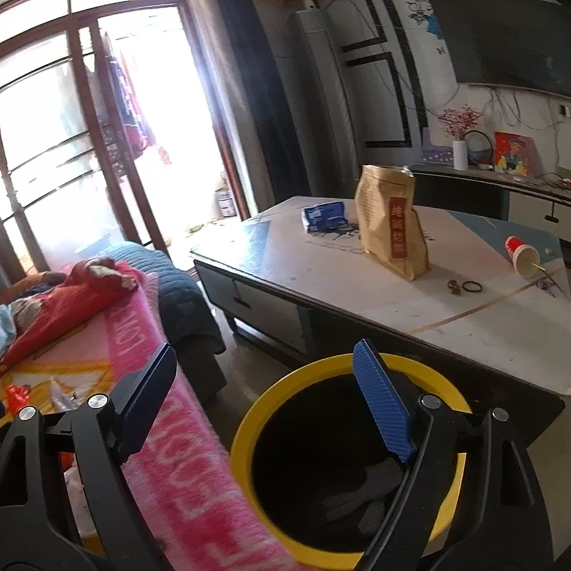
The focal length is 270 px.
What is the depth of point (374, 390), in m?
0.089
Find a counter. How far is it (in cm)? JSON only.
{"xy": [481, 320], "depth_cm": 39.6}
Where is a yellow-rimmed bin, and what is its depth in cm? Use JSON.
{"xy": [243, 439], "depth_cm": 27.2}
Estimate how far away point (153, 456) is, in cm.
21.8
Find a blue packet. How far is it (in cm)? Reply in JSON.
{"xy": [322, 215], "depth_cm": 94.3}
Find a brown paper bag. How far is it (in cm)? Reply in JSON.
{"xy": [391, 223], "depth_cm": 53.6}
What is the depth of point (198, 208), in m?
2.936
